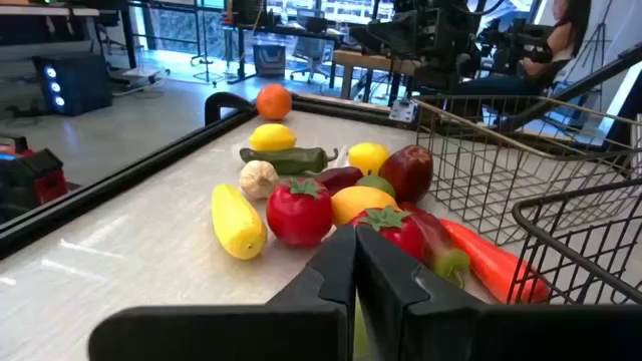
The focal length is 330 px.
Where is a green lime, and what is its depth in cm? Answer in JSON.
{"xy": [371, 181], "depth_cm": 38.8}
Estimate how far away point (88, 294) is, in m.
0.255
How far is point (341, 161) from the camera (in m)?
0.527
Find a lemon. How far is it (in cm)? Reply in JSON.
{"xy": [273, 136], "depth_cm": 49.8}
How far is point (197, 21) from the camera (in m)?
4.476
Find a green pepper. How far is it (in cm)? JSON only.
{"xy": [293, 160], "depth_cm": 45.1}
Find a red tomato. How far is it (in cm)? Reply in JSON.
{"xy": [299, 205], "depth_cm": 29.9}
